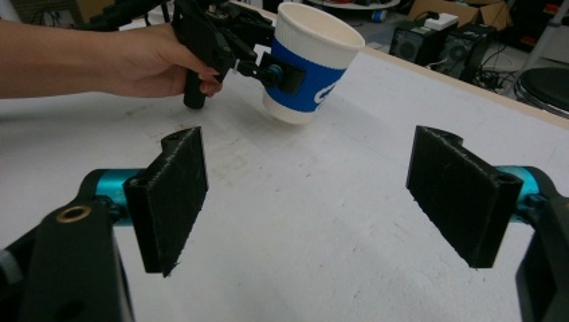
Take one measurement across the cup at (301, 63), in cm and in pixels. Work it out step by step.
Physical size ≈ 6.8 cm
Endpoints: (272, 43), (333, 86)
Apparent size = sqrt((333 - 272)^2 + (86 - 43)^2) = 75 px
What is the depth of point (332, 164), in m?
0.277
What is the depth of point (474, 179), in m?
0.079
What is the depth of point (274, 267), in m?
0.199
